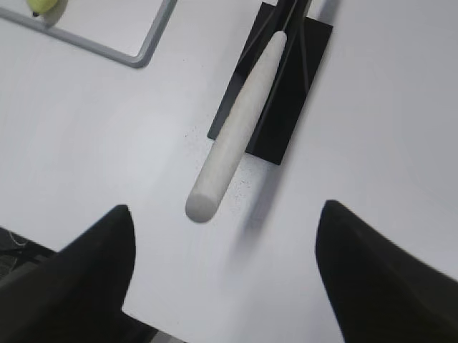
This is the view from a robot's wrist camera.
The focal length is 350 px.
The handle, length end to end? 13.1 cm.
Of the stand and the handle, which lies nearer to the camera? The handle.
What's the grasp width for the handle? 1.8 cm.
